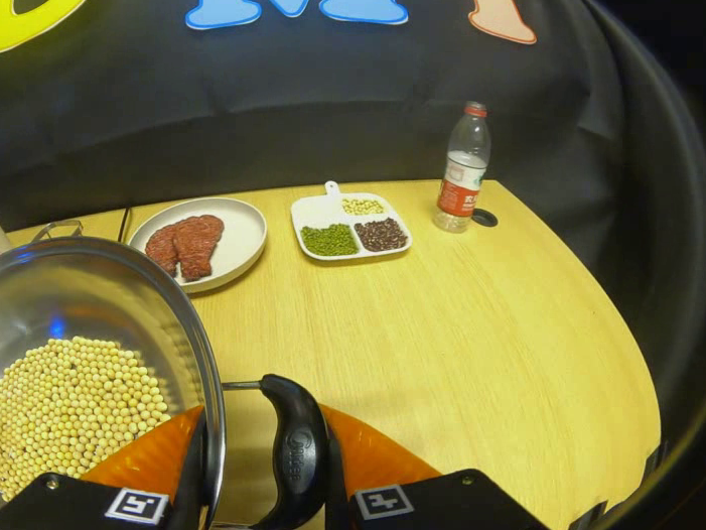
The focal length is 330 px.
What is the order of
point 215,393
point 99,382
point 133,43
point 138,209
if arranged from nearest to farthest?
point 215,393, point 99,382, point 133,43, point 138,209

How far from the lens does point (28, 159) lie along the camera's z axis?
1.118ft

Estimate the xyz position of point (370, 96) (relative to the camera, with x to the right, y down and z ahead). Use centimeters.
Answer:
(5.0, -31.5, 48.0)

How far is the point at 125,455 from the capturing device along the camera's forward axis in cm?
6.8

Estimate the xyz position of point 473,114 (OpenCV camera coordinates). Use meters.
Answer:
(0.184, -0.230, 0.387)

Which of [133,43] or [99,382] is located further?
[133,43]

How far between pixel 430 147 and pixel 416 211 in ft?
0.519

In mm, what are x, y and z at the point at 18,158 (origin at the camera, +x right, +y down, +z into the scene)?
(-590, -250, 328)

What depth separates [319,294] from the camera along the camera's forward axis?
15.14 inches

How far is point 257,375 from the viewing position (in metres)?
0.293

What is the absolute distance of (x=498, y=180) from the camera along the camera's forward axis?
2.201 ft

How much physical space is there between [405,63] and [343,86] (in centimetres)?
12.2

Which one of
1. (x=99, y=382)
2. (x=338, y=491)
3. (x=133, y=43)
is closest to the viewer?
(x=338, y=491)

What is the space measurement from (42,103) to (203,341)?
57.7 cm

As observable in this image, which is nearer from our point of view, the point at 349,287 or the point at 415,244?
the point at 349,287

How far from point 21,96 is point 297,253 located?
22.82 inches

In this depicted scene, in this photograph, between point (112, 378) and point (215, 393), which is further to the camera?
point (112, 378)

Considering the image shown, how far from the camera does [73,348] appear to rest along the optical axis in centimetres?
15.9

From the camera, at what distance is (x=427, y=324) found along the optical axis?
0.360 metres

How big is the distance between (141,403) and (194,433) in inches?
3.65

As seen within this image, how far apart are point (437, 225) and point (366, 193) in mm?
131

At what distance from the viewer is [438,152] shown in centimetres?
59.0

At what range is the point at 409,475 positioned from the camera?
8.1 centimetres
